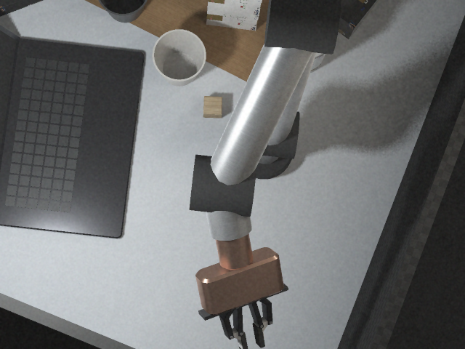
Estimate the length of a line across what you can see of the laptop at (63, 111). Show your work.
Actual size ≈ 33.2 cm
Endpoints: (51, 231), (71, 43)
Size in pixels = √((71 − 51)² + (231 − 43)²) = 189 px
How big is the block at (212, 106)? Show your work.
Actual size ≈ 3.7 cm
Endpoints: (212, 96), (212, 117)
Size in pixels = 117 − 96 = 21 px
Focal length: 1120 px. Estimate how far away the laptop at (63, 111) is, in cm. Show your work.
Depth = focal length × actual size ÷ size in pixels = 1120 × 33.2 ÷ 189 = 196.7 cm
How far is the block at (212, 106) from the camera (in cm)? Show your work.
Depth = focal length × actual size ÷ size in pixels = 1120 × 3.7 ÷ 21 = 197.3 cm
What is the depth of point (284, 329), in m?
1.90
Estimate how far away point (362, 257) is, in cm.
192.6
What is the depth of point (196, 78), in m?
1.97
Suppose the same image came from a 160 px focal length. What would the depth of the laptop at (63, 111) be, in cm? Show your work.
Depth = focal length × actual size ÷ size in pixels = 160 × 33.2 ÷ 189 = 28.1 cm
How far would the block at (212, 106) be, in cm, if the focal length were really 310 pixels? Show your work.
Depth = focal length × actual size ÷ size in pixels = 310 × 3.7 ÷ 21 = 54.6 cm
